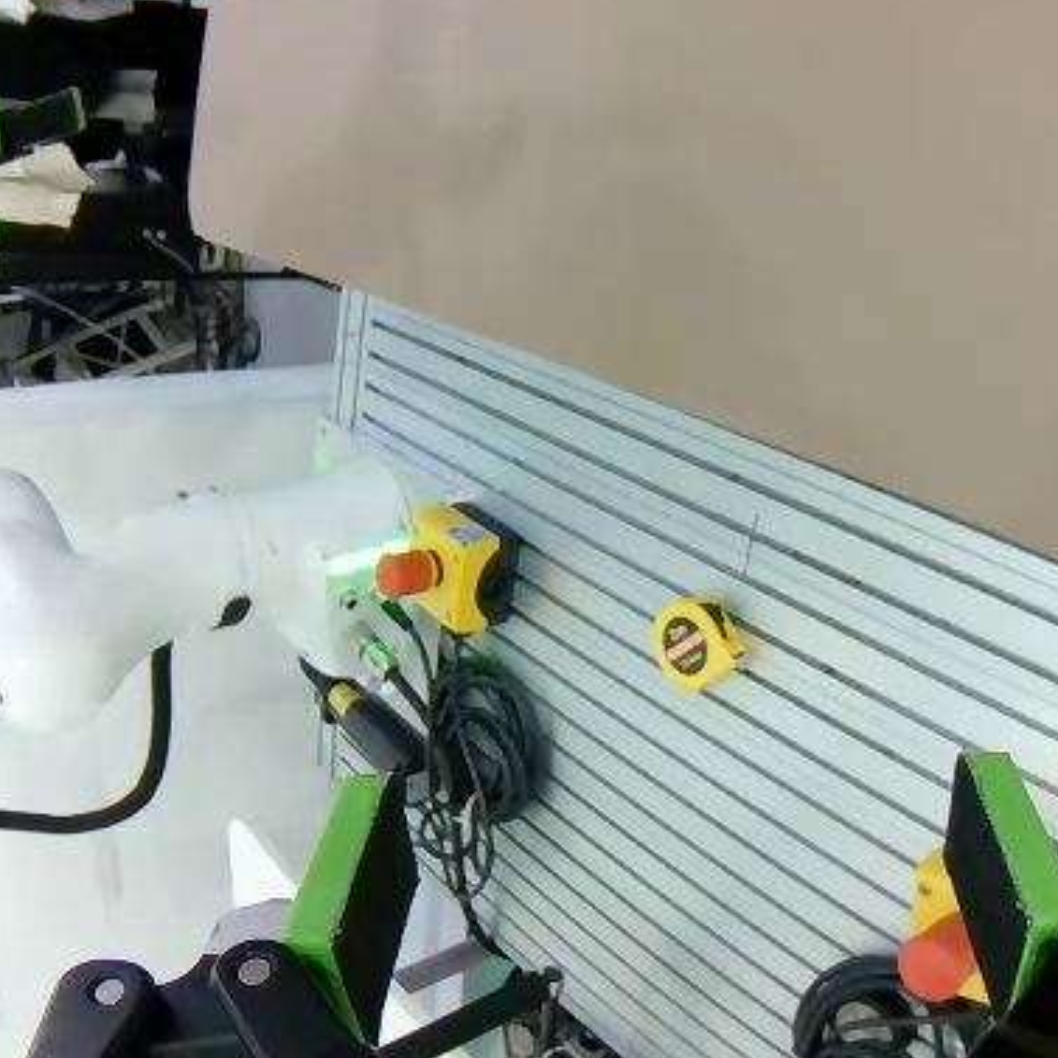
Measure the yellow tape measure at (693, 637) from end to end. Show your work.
Real size ≈ 5.7 cm
Endpoints: (672, 603), (718, 677)
Apparent size = sqrt((718 - 672)^2 + (677 - 603)^2) = 87 px
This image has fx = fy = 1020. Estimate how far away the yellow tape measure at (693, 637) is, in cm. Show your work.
Distance = focal length * real size / apparent size = 1020 * 5.7 / 87 = 66.8 cm
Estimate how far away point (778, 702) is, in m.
0.642
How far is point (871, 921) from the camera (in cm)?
61.0
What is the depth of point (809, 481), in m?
0.604
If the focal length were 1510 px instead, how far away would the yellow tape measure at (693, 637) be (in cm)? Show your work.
Distance = focal length * real size / apparent size = 1510 * 5.7 / 87 = 98.9 cm
